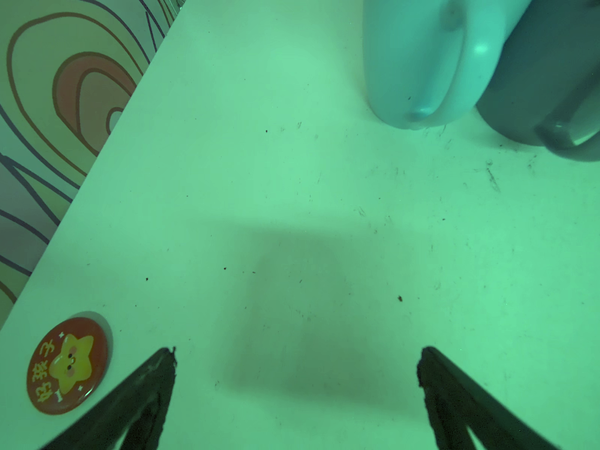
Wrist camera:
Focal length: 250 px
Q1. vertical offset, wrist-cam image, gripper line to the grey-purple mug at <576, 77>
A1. up 91 millimetres

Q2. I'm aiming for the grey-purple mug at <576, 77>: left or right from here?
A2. right

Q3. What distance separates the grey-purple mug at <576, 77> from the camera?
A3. 120 millimetres

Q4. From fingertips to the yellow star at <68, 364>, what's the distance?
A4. 153 millimetres

